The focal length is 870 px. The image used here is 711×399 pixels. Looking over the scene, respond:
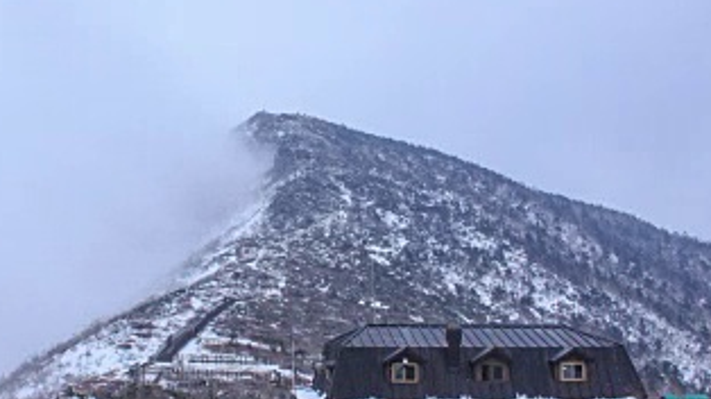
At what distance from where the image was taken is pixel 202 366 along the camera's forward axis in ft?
180

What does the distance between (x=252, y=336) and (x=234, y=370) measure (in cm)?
958

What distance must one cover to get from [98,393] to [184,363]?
8925mm

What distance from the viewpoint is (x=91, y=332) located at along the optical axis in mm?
70384

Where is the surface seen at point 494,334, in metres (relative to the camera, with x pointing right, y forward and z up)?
(6.38, 40.70, -6.31)

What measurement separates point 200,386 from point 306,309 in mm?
25261

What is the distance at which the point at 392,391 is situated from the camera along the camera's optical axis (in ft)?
120

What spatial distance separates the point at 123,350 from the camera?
196 ft

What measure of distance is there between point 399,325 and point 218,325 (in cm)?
2878

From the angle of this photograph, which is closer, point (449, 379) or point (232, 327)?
point (449, 379)

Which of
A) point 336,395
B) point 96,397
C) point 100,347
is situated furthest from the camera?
point 100,347

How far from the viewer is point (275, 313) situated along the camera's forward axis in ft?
234

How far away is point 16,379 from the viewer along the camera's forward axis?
5989cm

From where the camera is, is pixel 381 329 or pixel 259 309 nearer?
pixel 381 329

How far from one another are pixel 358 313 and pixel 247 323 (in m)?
13.3

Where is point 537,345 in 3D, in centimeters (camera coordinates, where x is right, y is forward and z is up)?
(808, 3946, -661)

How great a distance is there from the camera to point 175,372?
51.9 meters

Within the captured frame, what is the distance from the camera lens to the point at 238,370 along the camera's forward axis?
179 feet

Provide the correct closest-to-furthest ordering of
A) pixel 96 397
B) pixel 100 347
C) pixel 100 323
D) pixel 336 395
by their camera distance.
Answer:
pixel 336 395, pixel 96 397, pixel 100 347, pixel 100 323

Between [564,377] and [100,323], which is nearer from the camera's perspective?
[564,377]

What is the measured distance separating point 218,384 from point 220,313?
1948 cm

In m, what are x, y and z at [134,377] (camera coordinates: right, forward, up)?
(-13.06, 50.47, -10.60)

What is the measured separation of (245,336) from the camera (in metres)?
63.8
